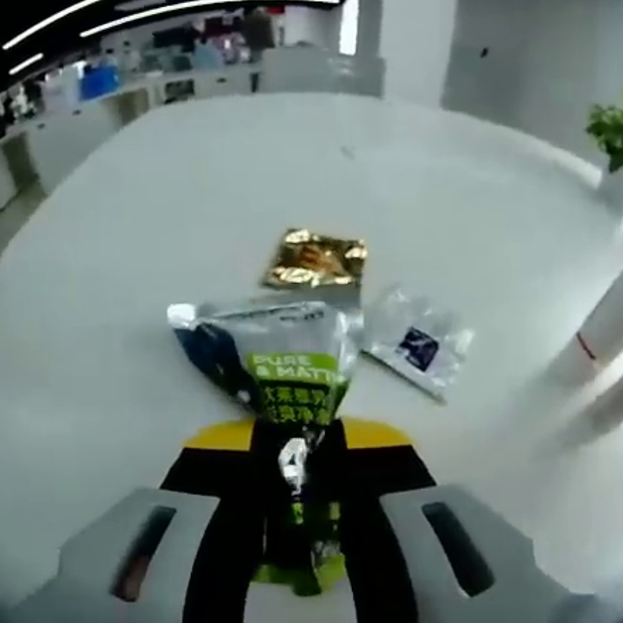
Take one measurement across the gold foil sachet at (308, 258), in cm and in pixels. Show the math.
Physical span ≈ 6.5 cm
Edge pixels: (274, 258), (365, 258)
Span in pixels = 365 − 274 = 91 px
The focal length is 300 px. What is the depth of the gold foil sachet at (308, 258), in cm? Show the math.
Depth = focal length × physical span / span in pixels = 300 × 6.5 / 91 = 21.4 cm
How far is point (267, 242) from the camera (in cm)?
22.7
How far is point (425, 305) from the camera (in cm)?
18.2
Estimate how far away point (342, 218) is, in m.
0.250
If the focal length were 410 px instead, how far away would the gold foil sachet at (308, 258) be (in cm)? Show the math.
Depth = focal length × physical span / span in pixels = 410 × 6.5 / 91 = 29.3 cm
